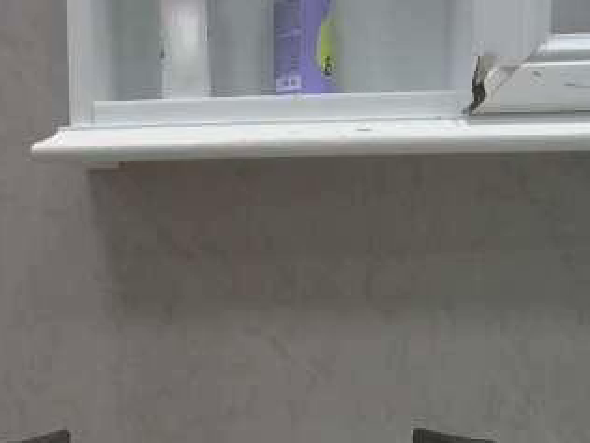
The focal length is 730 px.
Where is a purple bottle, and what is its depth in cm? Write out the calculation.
Location: (303, 15)
Edges: (273, 16), (329, 16)
Size in pixels = 329 - 273 = 56 px
Actual size: about 4.2 cm
Distance = focal length * actual size / size in pixels = 730 * 4.2 / 56 = 54.8 cm
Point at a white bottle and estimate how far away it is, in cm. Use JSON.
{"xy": [182, 0], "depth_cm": 54.3}
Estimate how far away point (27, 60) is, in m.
0.64
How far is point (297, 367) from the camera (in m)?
0.63
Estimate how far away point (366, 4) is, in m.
0.59
